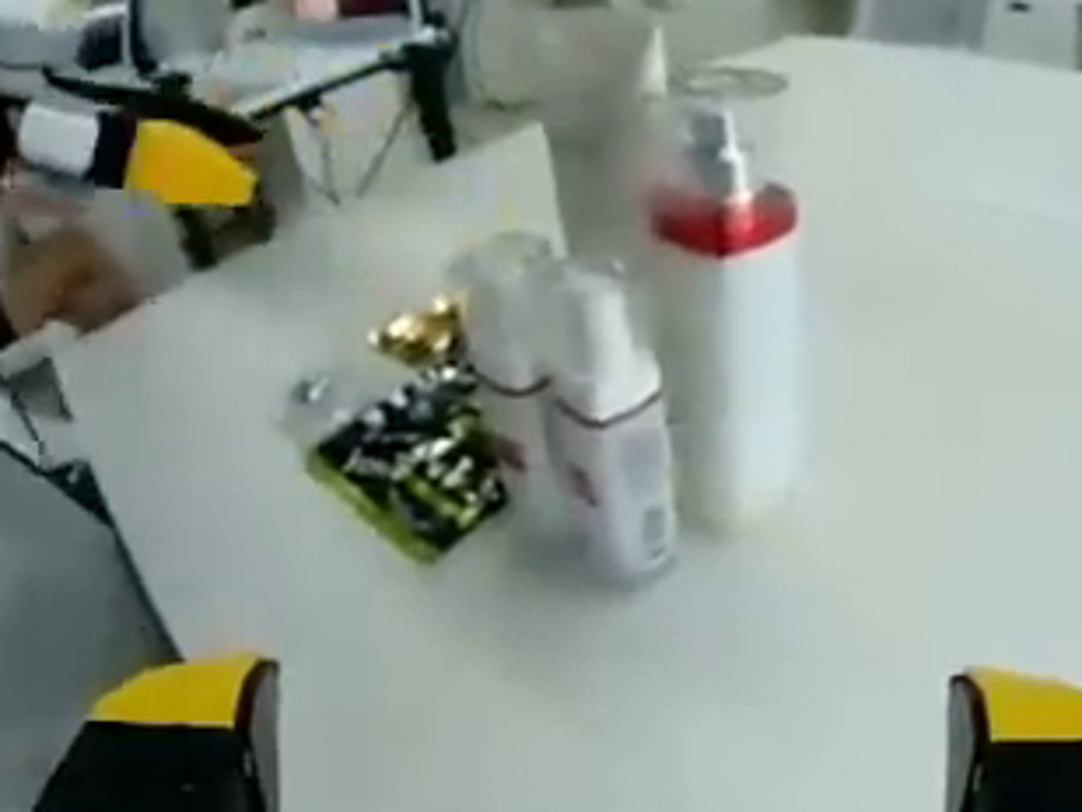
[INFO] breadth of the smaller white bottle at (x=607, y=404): 3.5 centimeters
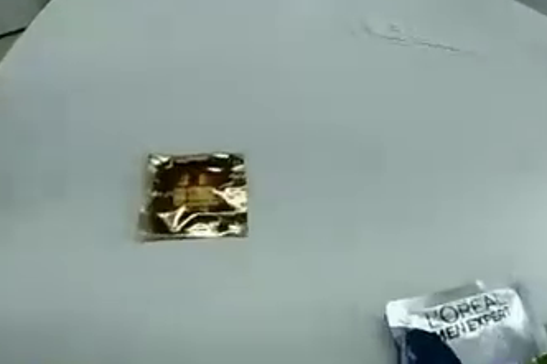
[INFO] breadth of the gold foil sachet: 6.1 centimeters
